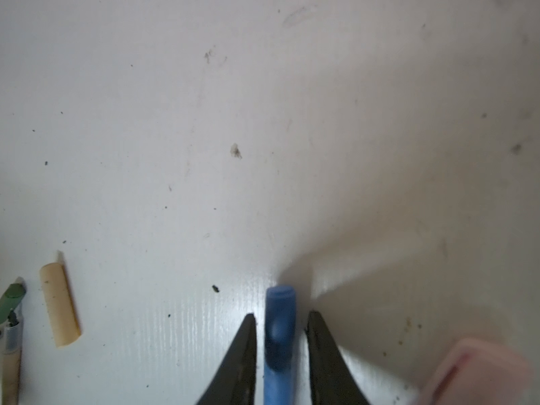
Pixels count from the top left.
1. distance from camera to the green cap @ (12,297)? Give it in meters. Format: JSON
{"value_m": 0.197}
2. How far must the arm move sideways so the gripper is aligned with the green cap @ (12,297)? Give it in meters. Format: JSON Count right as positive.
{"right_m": -0.233}
